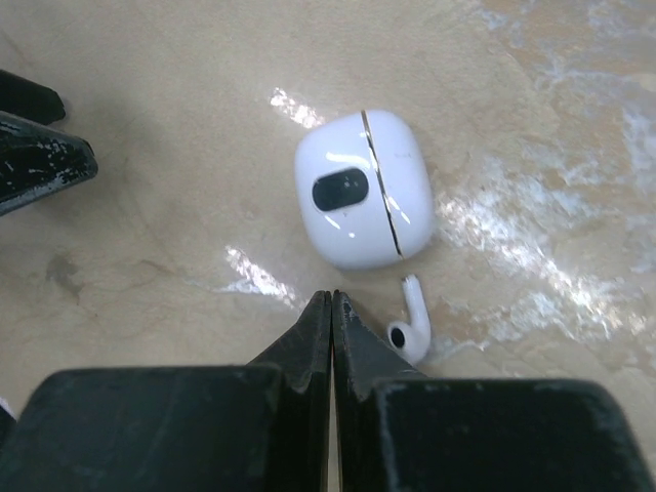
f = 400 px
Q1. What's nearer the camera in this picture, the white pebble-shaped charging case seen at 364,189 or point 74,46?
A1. the white pebble-shaped charging case seen at 364,189

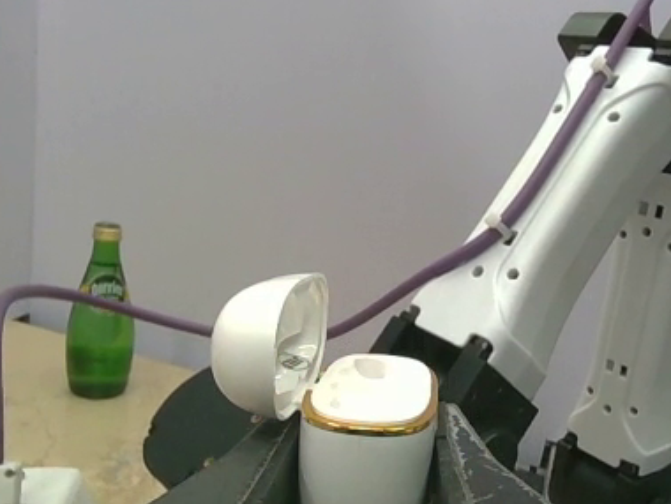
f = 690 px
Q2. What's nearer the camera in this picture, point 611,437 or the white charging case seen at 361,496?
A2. the white charging case seen at 361,496

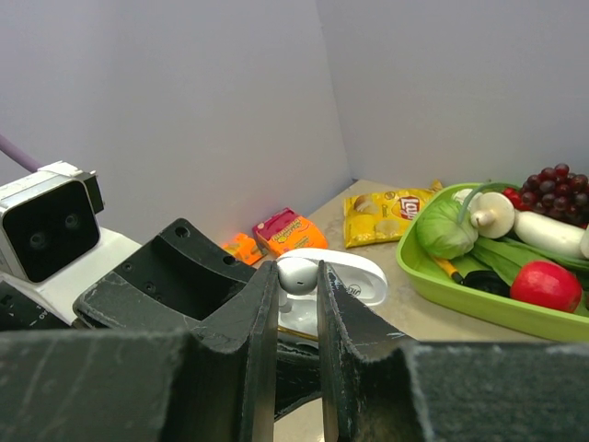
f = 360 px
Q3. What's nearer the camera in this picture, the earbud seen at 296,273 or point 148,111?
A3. the earbud seen at 296,273

